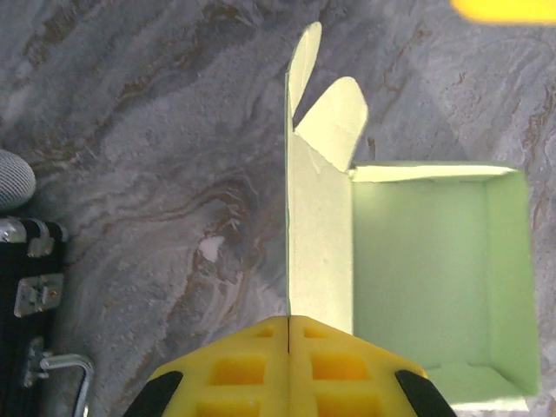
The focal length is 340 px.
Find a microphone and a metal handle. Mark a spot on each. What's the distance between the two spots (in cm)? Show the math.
Microphone: at (18, 182), depth: about 26.1 cm
Metal handle: at (50, 362), depth: about 24.9 cm
Offset across the image: about 13.8 cm
Depth offset = 26.1 - 24.9 = 1.2 cm
Total distance = sqrt(offset across the image^2 + depth offset^2) = sqrt(13.8^2 + 1.2^2) = 13.9 cm
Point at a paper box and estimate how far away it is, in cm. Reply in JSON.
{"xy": [408, 252], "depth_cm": 25.4}
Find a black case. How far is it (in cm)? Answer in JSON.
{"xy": [31, 243], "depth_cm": 23.8}
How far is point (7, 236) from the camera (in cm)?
22.3
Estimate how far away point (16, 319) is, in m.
0.232
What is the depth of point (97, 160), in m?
0.289
